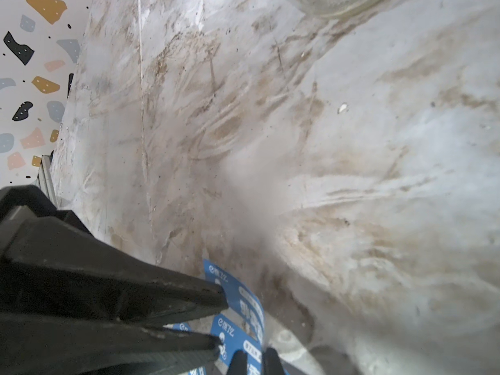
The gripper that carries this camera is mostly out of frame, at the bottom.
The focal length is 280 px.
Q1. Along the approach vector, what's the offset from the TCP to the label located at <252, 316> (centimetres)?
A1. 3.2cm.

